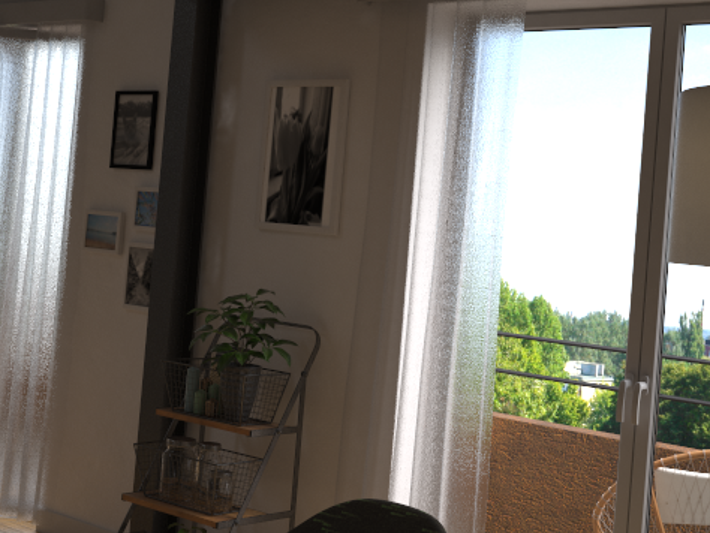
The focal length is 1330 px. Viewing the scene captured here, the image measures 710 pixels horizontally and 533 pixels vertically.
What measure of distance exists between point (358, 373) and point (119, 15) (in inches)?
81.5

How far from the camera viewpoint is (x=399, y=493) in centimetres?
454

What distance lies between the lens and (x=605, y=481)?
173 inches

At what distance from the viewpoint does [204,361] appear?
4.79m

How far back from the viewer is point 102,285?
5729 mm

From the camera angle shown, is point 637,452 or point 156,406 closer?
point 637,452

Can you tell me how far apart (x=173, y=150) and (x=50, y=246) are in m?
1.00

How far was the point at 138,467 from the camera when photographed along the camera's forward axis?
4.83 m

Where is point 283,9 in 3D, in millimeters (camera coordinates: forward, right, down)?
(5077, -275, -992)

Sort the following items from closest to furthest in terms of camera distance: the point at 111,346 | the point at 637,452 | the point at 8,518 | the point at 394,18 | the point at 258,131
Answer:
the point at 637,452 → the point at 394,18 → the point at 258,131 → the point at 111,346 → the point at 8,518

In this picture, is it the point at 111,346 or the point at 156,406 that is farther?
the point at 111,346

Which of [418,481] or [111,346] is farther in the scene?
[111,346]

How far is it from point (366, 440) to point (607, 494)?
0.86 m

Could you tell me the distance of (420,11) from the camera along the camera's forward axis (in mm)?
4596

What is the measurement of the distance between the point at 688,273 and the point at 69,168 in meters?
2.86

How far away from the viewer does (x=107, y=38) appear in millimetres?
5771

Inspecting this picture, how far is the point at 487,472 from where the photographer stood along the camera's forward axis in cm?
436

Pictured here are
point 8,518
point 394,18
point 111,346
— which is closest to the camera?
point 394,18

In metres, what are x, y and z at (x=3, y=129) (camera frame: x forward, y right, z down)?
(6.06, -1.61, -0.63)

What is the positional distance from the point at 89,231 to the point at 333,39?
1.54 meters

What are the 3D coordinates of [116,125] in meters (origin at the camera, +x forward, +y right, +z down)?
(5.68, -1.03, -0.61)

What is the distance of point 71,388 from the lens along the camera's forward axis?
5842 mm

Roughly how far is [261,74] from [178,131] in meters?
0.39
